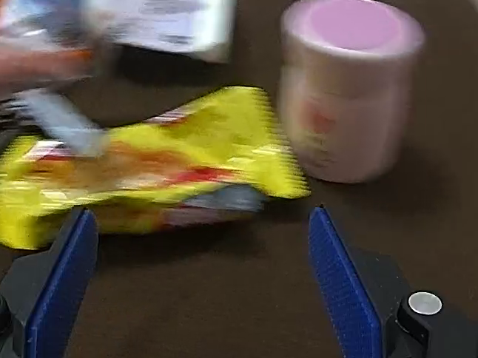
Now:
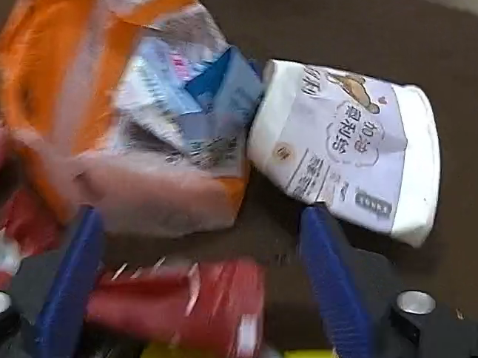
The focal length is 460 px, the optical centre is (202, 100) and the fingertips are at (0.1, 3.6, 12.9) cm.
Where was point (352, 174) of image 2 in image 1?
[160, 25]
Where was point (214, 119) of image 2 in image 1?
[66, 14]
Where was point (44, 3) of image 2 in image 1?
out of view
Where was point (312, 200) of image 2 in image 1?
[130, 41]
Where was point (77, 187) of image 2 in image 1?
out of view
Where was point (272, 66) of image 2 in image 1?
out of view
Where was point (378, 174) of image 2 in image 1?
[182, 24]
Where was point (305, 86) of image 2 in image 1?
out of view
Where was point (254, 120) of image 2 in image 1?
[82, 2]
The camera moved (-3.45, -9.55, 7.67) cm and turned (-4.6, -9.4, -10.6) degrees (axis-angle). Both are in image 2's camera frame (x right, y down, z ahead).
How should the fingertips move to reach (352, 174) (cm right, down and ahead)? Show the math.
Same point in image 1: (160, 25)
Lens distortion: small
With the camera's turn undone = (160, 25) rotated by (4.6, 9.4, 10.6) degrees = (253, -13)
Shift in y = -13 − 174 = -187 px
Pixels from centre = -13 − 100 = -113 px
Depth = (focal length × move down − pixels from centre × move ahead) ÷ shift = (460 × (-9.55) − (-113) × 7.67) ÷ (-187) = (-4393 − (-866.71)) ÷ (-187) = -3526.29 ÷ (-187) = 18.9 cm
Right of the camera ≈ 6.4 cm
Down from the camera ≈ 3.2 cm
From the fingertips = (right, down, depth) − fingertips = (6.4, 3.2, 18.9) − (0.1, 3.6, 12.9) = (6.3, -0.4, 6.0) cm
If I closed now, would that point be between the fingertips? no
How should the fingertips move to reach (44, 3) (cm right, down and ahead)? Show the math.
Same point in image 1: out of view, so can't triangulate
Depth by eye ≈ 23.8 cm
Right of the camera ≈ -8.7 cm
Down from the camera ≈ -5.3 cm
From the fingertips = (right, down, depth) − fingertips = (-8.7, -5.3, 23.8) − (0.1, 3.6, 12.9) = (-8.8, -8.9, 10.9) cm
If I closed now, would that point be between the fingertips? no
